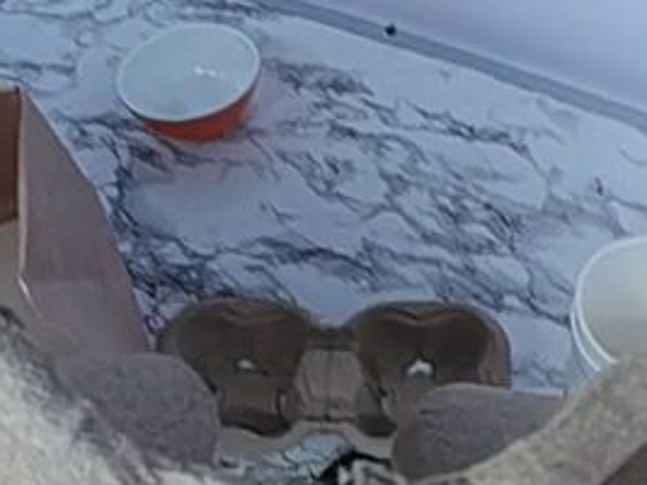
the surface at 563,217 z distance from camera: 610 mm.
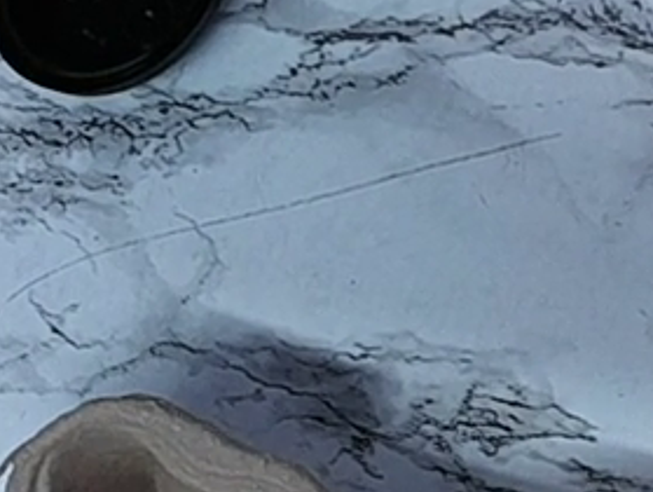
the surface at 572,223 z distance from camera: 224 mm.
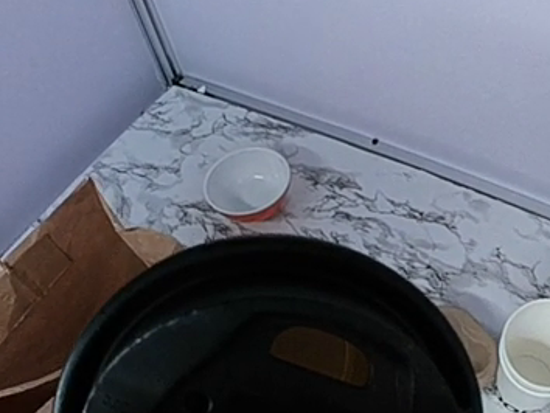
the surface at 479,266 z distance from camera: 622 mm.
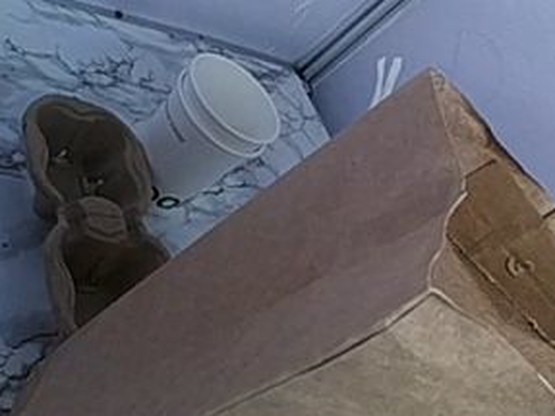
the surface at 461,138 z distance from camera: 216 mm.
